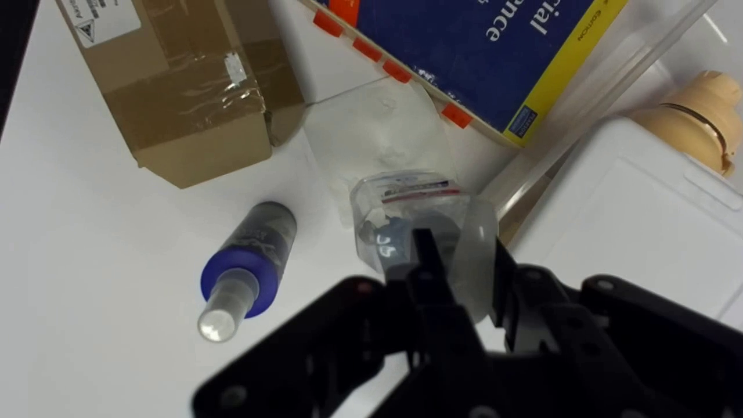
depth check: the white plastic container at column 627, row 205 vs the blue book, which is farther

the blue book

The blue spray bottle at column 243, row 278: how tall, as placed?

19.6 cm

